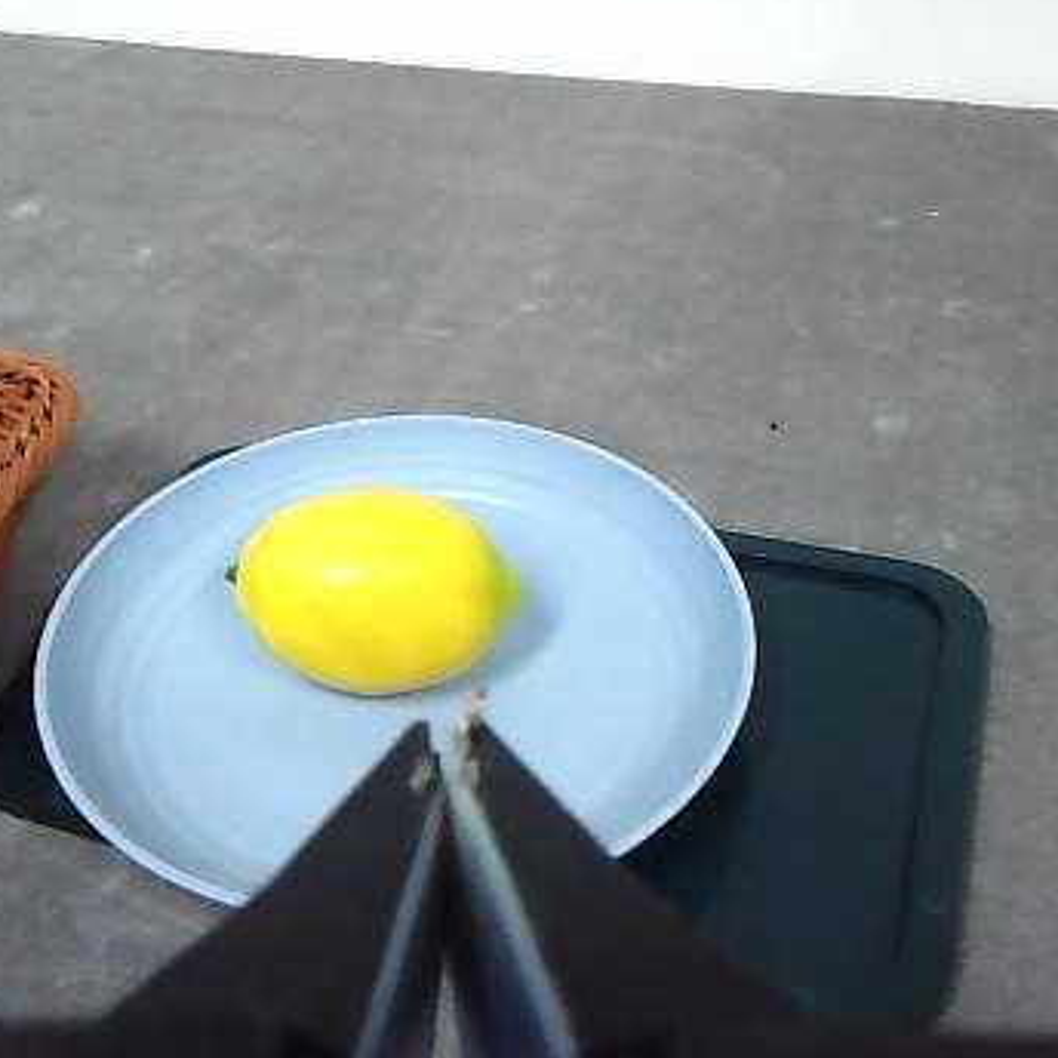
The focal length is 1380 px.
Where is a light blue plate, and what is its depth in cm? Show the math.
Location: (192, 748)
Edges: (36, 696), (747, 601)
Size in pixels = sqrt((747 - 36)**2 + (696 - 601)**2) = 717 px
Physical size ~ 19.4 cm
Distance = focal length * physical size / size in pixels = 1380 * 19.4 / 717 = 37.3 cm
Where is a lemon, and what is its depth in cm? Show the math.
Location: (376, 588)
Edges: (238, 592), (518, 592)
Size in pixels = 518 - 238 = 280 px
Physical size ~ 7.6 cm
Distance = focal length * physical size / size in pixels = 1380 * 7.6 / 280 = 37.5 cm
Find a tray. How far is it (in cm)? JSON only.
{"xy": [813, 862], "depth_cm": 34.8}
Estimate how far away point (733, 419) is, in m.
0.500
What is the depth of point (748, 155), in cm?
65.9
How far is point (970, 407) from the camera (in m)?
0.497
